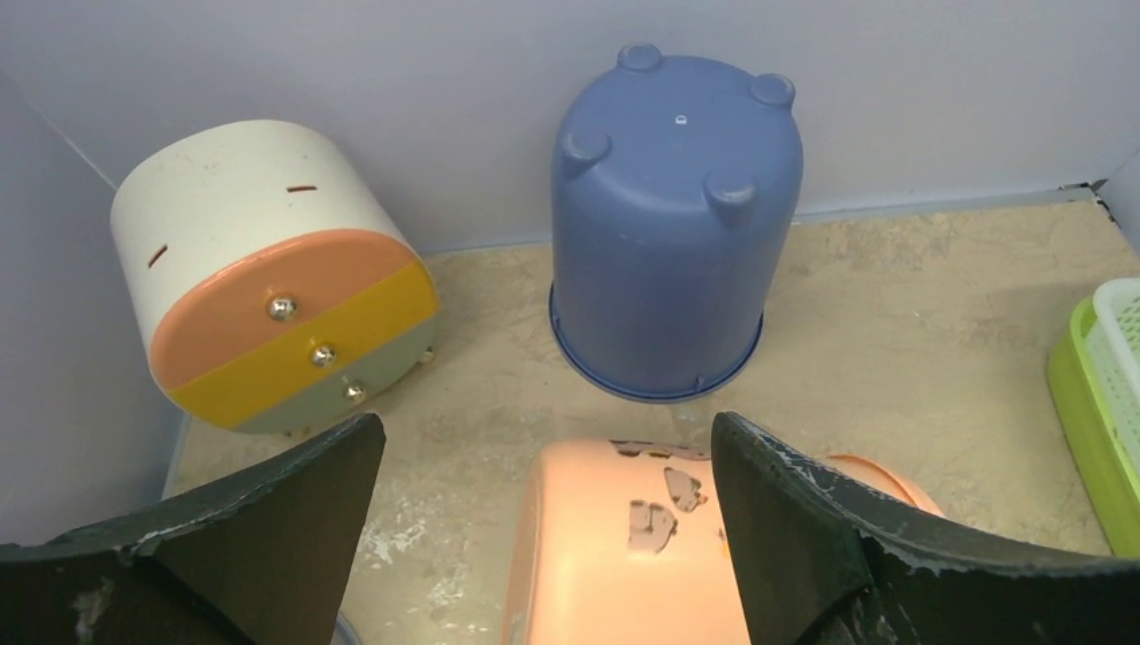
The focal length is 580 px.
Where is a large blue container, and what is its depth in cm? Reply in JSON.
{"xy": [678, 151], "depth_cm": 42.4}
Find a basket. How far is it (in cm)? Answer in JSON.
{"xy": [1078, 375], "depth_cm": 54.5}
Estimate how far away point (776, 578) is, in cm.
10.2
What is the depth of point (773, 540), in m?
0.103
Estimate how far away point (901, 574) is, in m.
0.064
